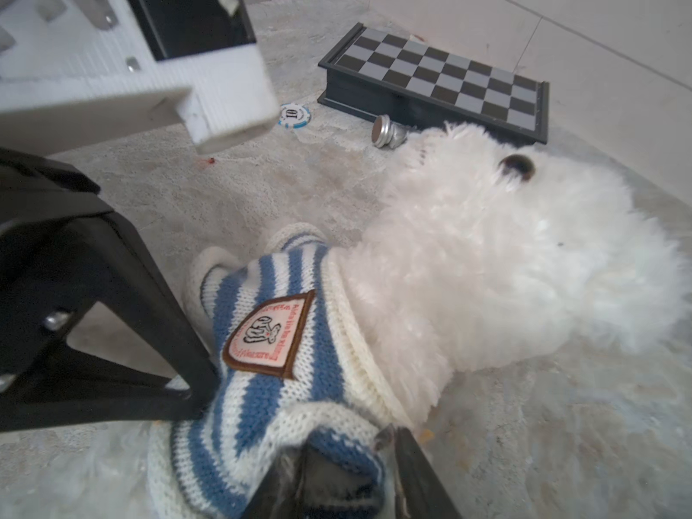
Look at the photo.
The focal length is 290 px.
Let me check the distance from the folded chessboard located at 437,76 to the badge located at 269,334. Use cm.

The distance is about 35.4 centimeters.

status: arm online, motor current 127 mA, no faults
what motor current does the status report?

the status reports a motor current of 127 mA.

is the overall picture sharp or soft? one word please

soft

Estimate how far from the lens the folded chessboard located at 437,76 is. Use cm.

The camera is 34.7 centimeters from the folded chessboard located at 437,76.

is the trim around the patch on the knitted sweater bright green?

no, the trim around the patch is brown.

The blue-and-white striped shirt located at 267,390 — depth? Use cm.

It's 9.2 centimeters away.

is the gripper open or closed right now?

the gripper looks open, with a gap between its fingertips.

